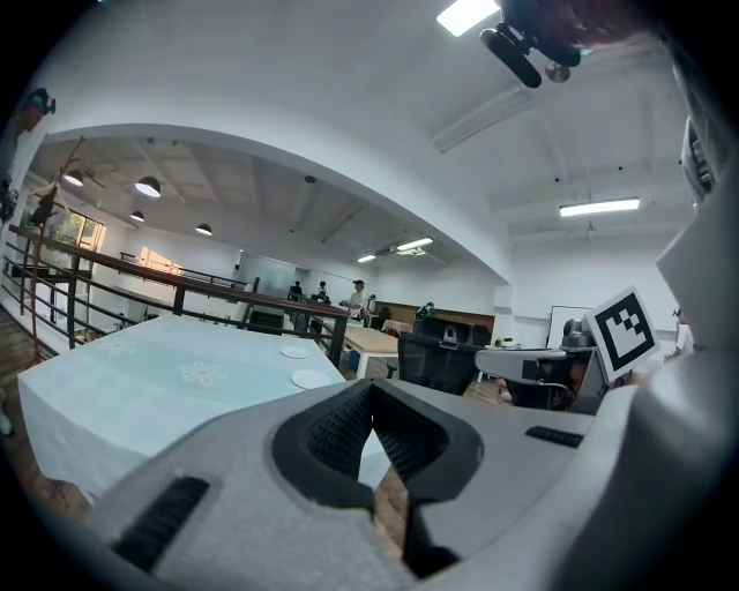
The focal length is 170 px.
Q: Check whether the distance from the camera to point <461, 207> exceeds 5 metres.
A: no
Q: closest to cam between point <351, 211> and point <262, 348>? Reply in plain English.
A: That would be point <262, 348>.
Q: Please report the distance between the lens and point <325, 233>. Reply in plain English.
A: Maybe 6.07 metres.
